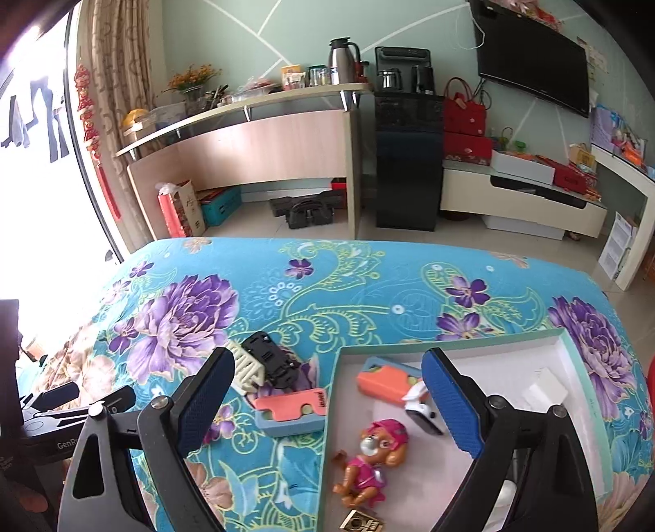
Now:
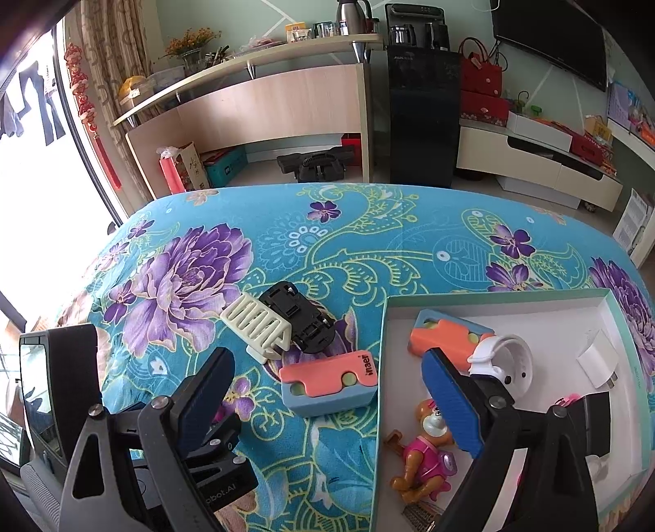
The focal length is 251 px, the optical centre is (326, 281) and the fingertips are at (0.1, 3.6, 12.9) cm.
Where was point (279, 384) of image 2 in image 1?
[254, 411]
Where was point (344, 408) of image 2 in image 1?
[303, 431]
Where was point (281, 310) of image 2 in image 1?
[258, 354]
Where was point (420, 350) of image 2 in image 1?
[364, 390]
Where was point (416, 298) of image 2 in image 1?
[365, 348]
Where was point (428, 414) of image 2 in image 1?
[365, 438]
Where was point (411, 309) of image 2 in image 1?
[361, 356]
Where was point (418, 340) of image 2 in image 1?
[363, 381]
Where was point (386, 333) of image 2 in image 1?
[337, 375]
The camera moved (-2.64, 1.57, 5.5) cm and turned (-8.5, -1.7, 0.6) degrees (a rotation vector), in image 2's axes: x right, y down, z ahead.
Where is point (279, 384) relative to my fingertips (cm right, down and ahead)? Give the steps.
Same point in image 1: (254, 411)
Lens distortion: too large to triangulate
Estimated depth ~ 18.6 cm
Right of the camera ~ -3.7 cm
Down from the camera ~ 8.2 cm
From the fingertips = (right, down, depth) - fingertips = (-3.7, 8.2, 18.6) - (0.1, 3.6, 12.9) = (-3.8, 4.6, 5.7) cm
Between the fingers? no
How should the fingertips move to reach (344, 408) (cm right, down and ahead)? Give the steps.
Same point in image 1: (303, 431)
Lens distortion: too large to triangulate
Estimated depth ~ 16.0 cm
Right of the camera ~ 1.3 cm
Down from the camera ~ 8.9 cm
From the fingertips = (right, down, depth) - fingertips = (1.3, 8.9, 16.0) - (0.1, 3.6, 12.9) = (1.2, 5.3, 3.1) cm
Between the fingers? no
